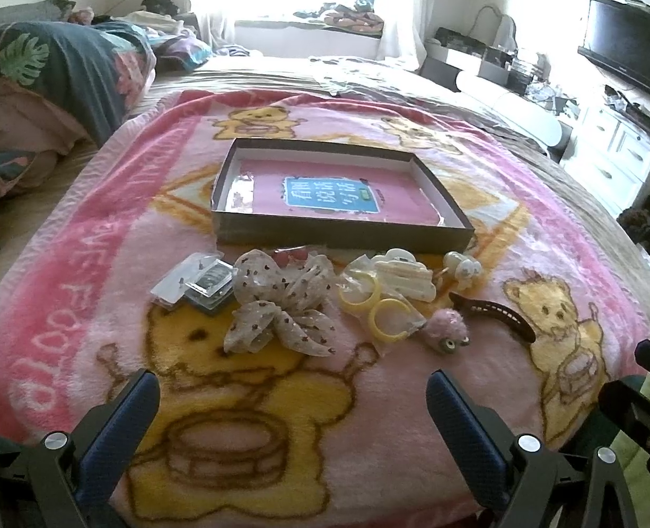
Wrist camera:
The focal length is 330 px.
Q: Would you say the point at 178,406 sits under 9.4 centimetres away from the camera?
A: No.
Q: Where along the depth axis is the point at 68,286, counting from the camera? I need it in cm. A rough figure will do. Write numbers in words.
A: Twenty-six centimetres.
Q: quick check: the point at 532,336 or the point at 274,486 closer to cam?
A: The point at 274,486.
